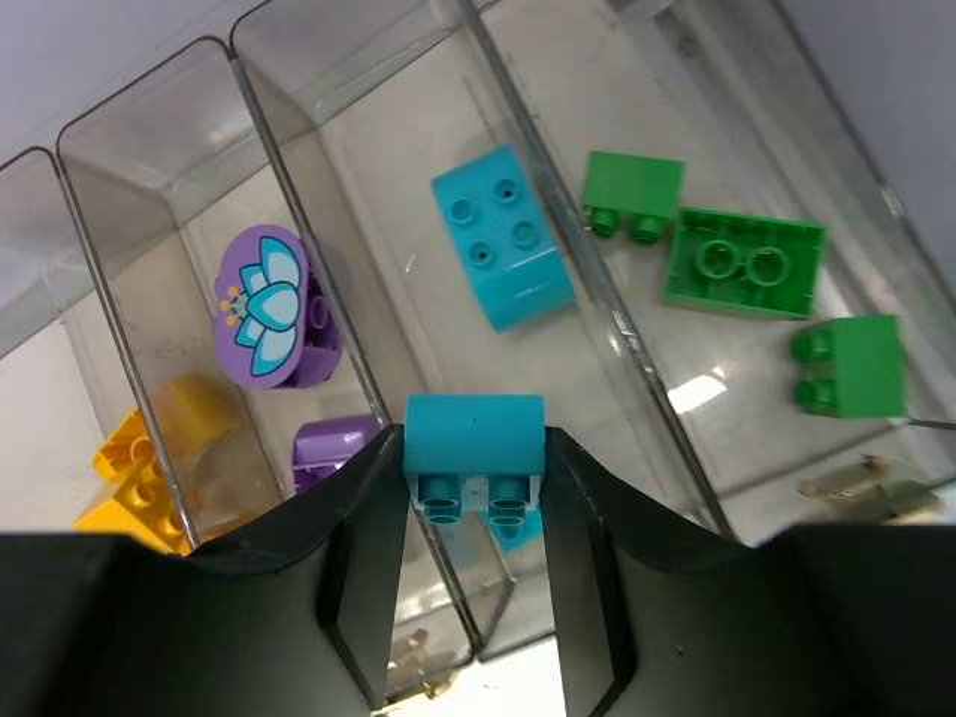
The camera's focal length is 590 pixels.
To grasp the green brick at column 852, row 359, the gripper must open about 1.2 inches.
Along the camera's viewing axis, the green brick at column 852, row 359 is 7.1 inches out.
